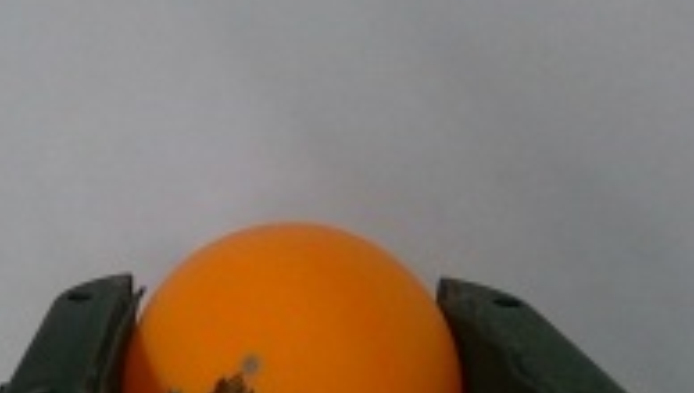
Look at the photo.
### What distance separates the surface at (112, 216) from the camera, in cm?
12.9 centimeters

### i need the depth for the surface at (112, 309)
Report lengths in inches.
3.4 inches

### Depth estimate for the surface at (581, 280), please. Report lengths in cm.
12.8 centimeters

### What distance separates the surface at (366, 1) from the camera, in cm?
14.7 centimeters

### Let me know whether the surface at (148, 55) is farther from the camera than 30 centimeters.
no

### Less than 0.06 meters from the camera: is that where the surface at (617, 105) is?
no

